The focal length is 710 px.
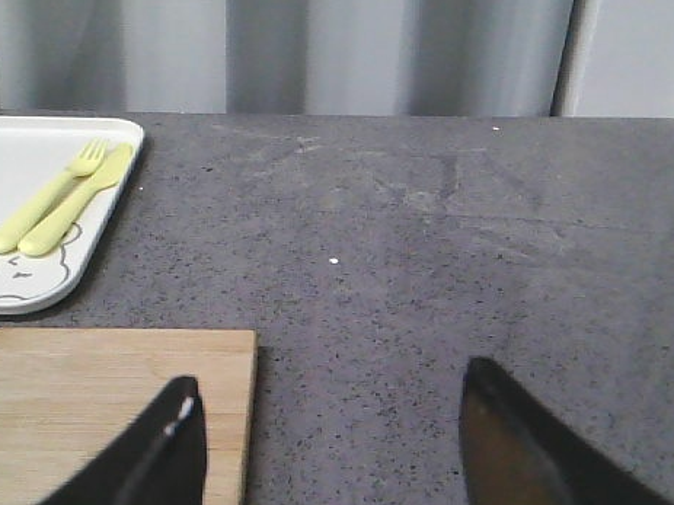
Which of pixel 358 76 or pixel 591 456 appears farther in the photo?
pixel 358 76

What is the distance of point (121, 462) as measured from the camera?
0.284 ft

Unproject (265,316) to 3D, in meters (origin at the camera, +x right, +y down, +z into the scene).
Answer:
(-0.044, 0.039, 0.440)

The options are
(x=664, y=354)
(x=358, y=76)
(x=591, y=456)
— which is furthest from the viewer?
(x=358, y=76)

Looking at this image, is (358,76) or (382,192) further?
(358,76)

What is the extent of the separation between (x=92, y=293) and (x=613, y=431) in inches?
12.26

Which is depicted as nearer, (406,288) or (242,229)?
(406,288)

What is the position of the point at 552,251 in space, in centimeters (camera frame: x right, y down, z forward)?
(15.2, -0.1, 51.1)

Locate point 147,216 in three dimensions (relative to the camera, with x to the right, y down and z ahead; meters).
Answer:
(-0.141, -0.027, 0.530)

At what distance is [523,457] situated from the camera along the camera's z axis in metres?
0.085

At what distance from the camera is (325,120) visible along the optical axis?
2.253 ft

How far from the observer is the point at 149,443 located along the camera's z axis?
0.090 metres

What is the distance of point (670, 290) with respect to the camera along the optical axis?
47.7cm

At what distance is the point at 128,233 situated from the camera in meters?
0.509

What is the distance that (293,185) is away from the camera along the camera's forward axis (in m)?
0.577

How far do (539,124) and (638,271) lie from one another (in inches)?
9.40

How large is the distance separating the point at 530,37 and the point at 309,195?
278 mm

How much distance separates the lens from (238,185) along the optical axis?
0.573 m

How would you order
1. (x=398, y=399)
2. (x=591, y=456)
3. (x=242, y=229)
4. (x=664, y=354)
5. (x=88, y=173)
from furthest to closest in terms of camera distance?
(x=88, y=173) > (x=242, y=229) > (x=664, y=354) > (x=398, y=399) > (x=591, y=456)

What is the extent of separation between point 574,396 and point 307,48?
423 millimetres

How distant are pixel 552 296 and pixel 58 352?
30.0 centimetres

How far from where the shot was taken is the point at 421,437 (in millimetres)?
367

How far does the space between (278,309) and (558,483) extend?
373mm
